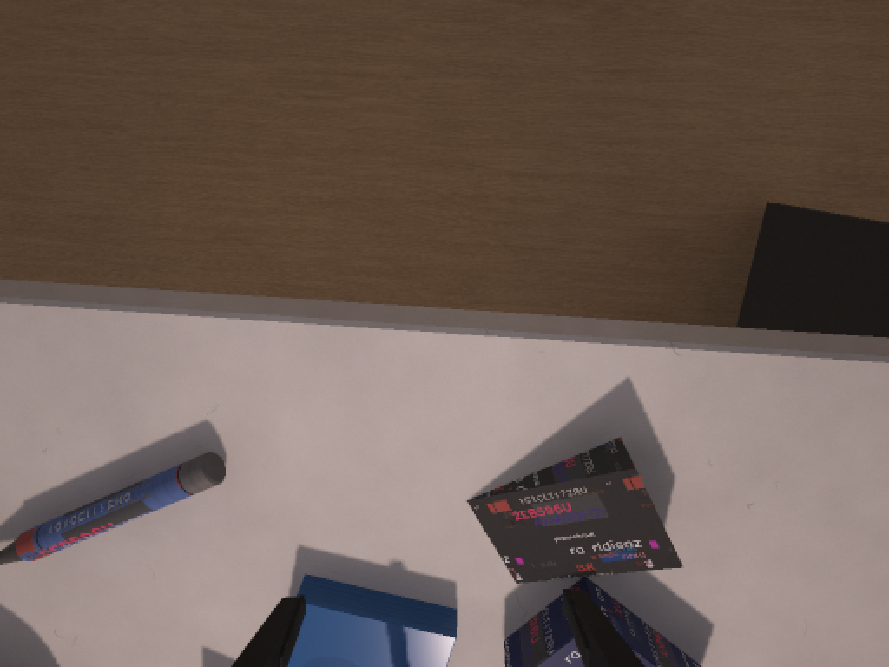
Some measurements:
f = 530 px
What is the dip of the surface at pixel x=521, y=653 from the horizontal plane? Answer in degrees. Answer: 90 degrees.
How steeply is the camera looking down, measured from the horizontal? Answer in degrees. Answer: 71 degrees.
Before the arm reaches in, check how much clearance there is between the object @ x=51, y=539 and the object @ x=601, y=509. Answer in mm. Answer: 107 mm.
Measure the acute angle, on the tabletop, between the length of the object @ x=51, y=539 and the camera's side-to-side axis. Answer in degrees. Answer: 26 degrees.
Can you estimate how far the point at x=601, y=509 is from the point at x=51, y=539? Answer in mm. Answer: 244 mm.
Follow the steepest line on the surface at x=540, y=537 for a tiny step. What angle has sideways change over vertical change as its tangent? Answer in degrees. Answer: 72 degrees.
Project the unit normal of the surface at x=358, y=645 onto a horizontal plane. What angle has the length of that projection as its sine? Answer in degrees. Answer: 0 degrees.
